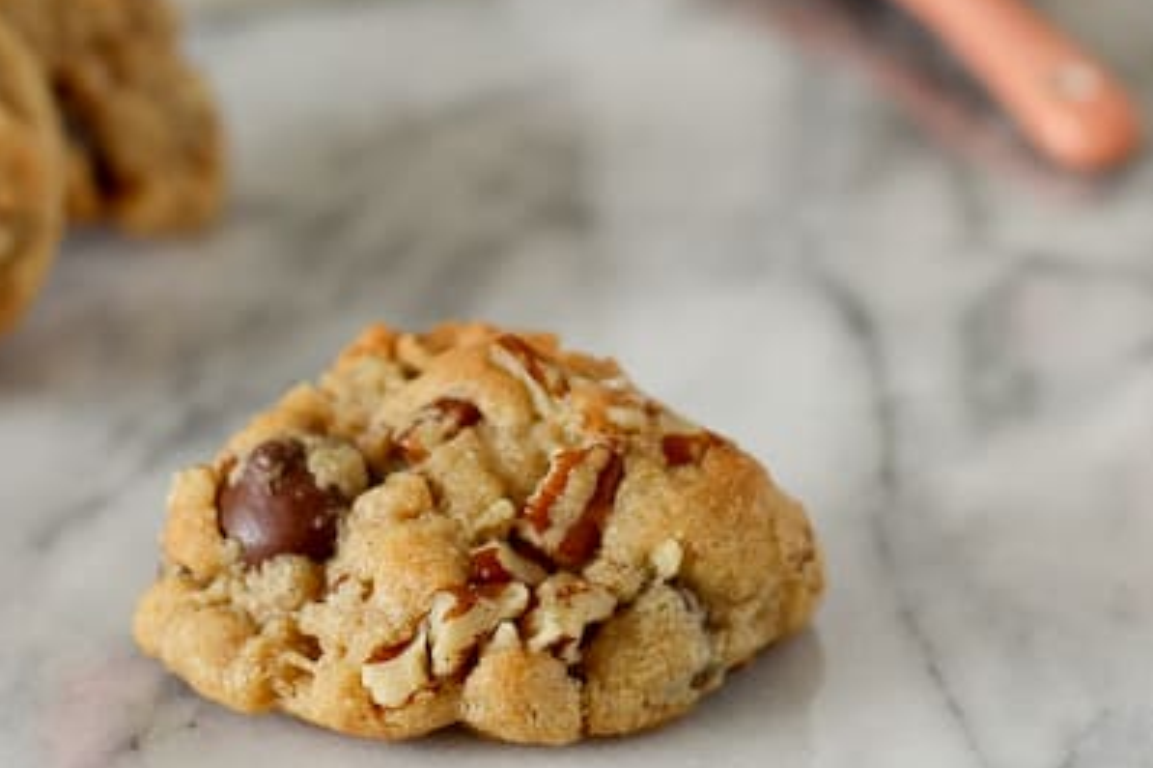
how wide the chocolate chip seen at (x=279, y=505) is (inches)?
About 0.4 inches
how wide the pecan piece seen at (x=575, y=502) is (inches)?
About 0.3 inches
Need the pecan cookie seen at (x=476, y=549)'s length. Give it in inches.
About 2.5 inches
